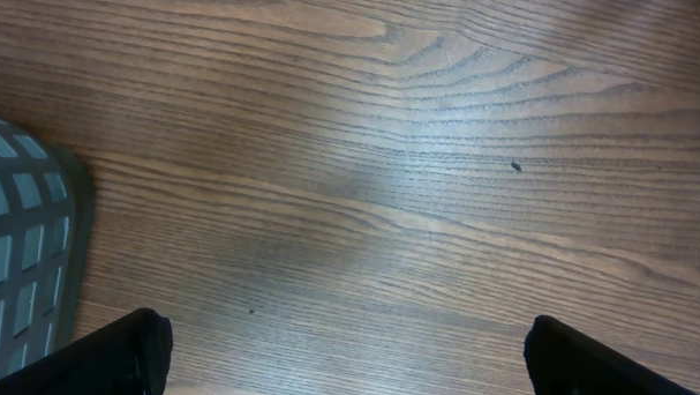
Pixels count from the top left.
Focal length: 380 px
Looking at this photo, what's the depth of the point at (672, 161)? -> 0.273 metres.
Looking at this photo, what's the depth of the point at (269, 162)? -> 0.261 metres.
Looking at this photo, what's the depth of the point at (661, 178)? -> 0.274 metres.
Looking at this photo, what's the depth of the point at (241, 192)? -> 0.263 metres.
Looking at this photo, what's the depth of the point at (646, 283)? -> 0.285 metres.
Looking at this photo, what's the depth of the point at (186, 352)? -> 0.279 metres.
